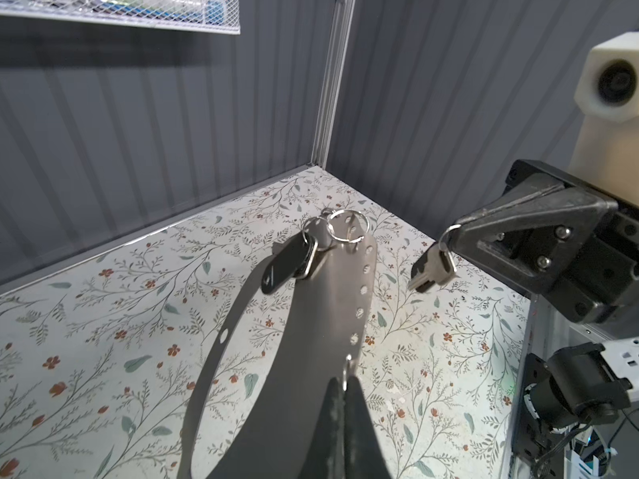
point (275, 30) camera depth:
591 millimetres.
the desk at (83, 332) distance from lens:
426 millimetres.
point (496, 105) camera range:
553 millimetres.
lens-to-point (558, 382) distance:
365 millimetres.
